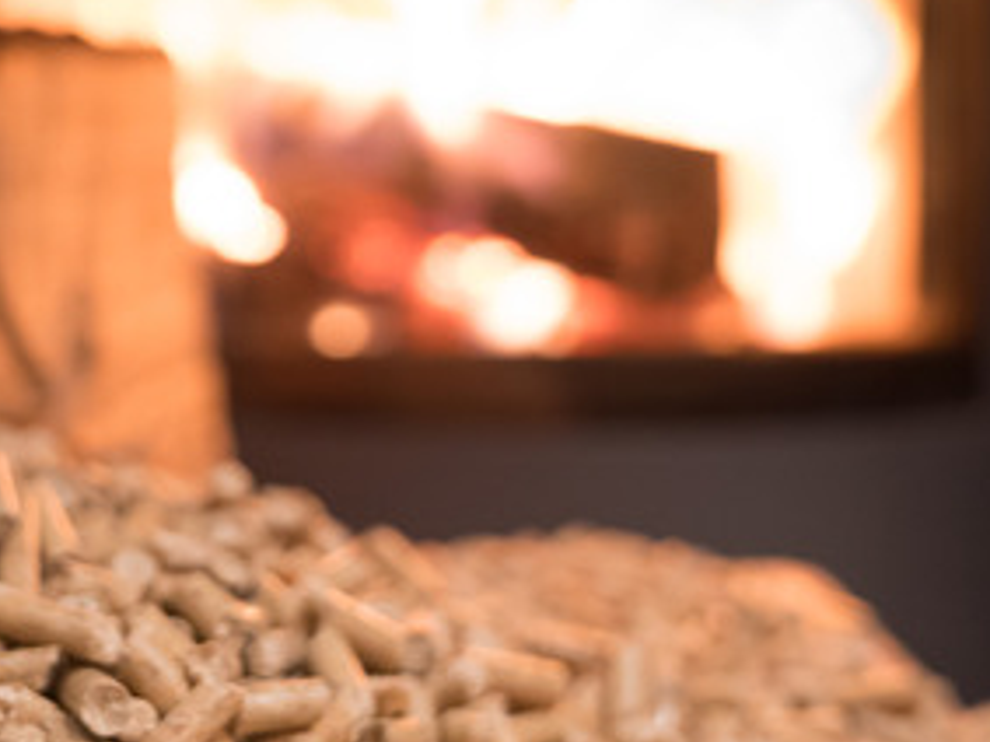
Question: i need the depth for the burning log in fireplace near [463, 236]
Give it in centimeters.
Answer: 103.8

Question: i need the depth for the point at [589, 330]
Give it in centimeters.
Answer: 104.2

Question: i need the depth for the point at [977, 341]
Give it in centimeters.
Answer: 103.8

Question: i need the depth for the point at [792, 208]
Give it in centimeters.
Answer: 105.2

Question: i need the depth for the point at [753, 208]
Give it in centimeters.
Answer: 104.9

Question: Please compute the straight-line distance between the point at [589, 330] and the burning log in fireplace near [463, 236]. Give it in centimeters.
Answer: 5.5

